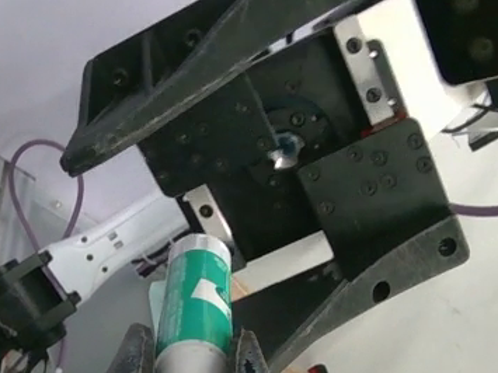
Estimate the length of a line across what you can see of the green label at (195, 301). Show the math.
Actual span ≈ 1.7 cm
Edge pixels: (164, 301), (230, 302)
Apparent span = √((230 - 164)² + (302 - 301)²) = 66 px
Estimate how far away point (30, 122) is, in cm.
78.7
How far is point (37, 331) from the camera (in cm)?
56.1
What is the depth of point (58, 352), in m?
0.736
